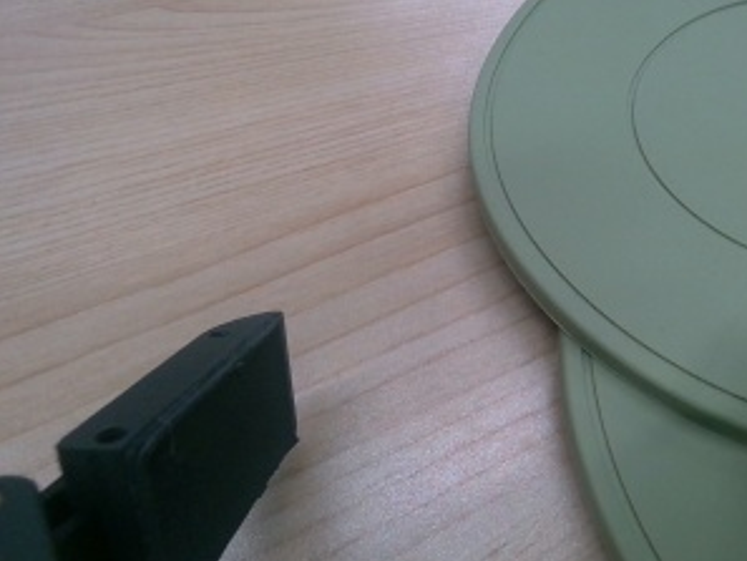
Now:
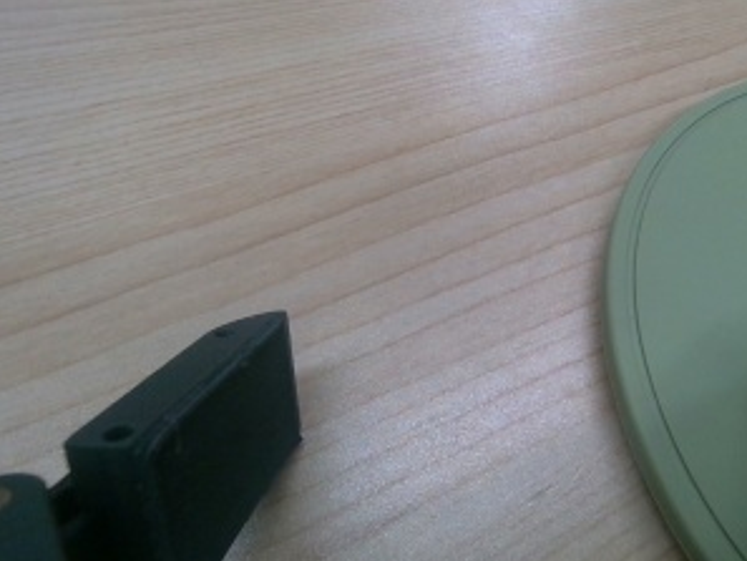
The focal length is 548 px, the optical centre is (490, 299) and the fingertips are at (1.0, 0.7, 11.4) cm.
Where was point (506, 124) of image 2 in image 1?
[468, 172]
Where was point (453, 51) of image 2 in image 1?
[418, 101]
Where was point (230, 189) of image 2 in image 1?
[193, 247]
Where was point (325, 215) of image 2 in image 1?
[287, 270]
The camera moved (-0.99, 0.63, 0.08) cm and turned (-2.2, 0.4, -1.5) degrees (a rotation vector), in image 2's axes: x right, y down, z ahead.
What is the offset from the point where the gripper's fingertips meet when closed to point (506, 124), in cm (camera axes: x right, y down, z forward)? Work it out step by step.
In image 1: (468, 172)
Lens distortion: small
With the camera's turn undone = (468, 172) rotated by (2.2, -0.4, 1.5) degrees = (468, 149)
Disparity in x = 468 − 506 = -38 px
Pixels from centre = 468 − 490 = -22 px
Depth = (focal length × move right − pixels from centre × move ahead) ÷ disparity = (548 × (-0.99) − (-22) × 0.08) ÷ (-38) = (-542.52 − (-1.76)) ÷ (-38) = -540.76 ÷ (-38) = 14.2 cm
Right of the camera = (x − centre x) × depth ÷ focal length = (506 − 490) × 14.2 ÷ 548 = 0.4 cm
Down from the camera = (y − centre y) × depth ÷ focal length = (124 − 299) × 14.2 ÷ 548 = -4.5 cm
Offset = (right, down, depth) − fingertips = (0.4, -4.5, 14.2) − (1.0, 0.7, 11.4) = (-0.6, -5.2, 2.8) cm
Between the fingers? no
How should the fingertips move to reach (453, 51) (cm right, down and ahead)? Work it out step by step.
In image 1: (418, 101)
Lens distortion: small
With the camera's turn undone = (418, 101) rotated by (2.2, -0.4, 1.5) degrees = (419, 75)
Disparity in x = 419 − 453 = -34 px
Pixels from centre = 419 − 490 = -71 px
Depth = (focal length × move right − pixels from centre × move ahead) ÷ disparity = (548 × (-0.99) − (-71) × 0.08) ÷ (-34) = (-542.52 − (-5.68)) ÷ (-34) = -536.84 ÷ (-34) = 15.8 cm
Right of the camera = (x − centre x) × depth ÷ focal length = (453 − 490) × 15.8 ÷ 548 = -1.1 cm
Down from the camera = (y − centre y) × depth ÷ focal length = (51 − 299) × 15.8 ÷ 548 = -7.2 cm
Offset = (right, down, depth) − fingertips = (-1.1, -7.2, 15.8) − (1.0, 0.7, 11.4) = (-2.1, -7.9, 4.4) cm
Between the fingers? no
